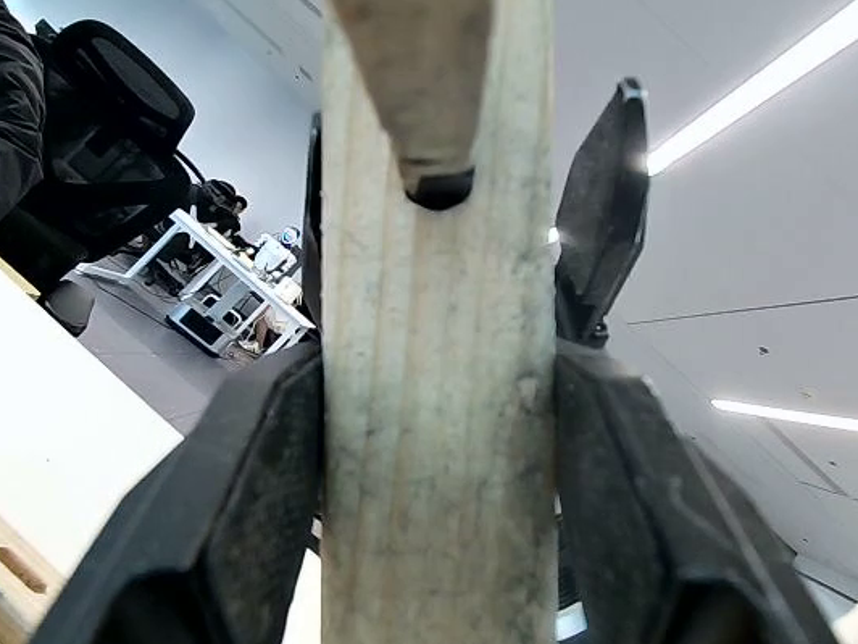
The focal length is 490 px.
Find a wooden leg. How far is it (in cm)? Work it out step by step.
Pixel: (437, 331)
Edges: (323, 267), (550, 267)
Span in the image = 550 - 323 = 227 px
Real span ≈ 3.8 cm
Distance from the camera = focal length × real span / span in the image = 490 × 3.8 / 227 = 8.2 cm
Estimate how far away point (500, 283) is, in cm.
7.9
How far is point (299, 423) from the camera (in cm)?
7.4
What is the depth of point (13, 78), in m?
0.744
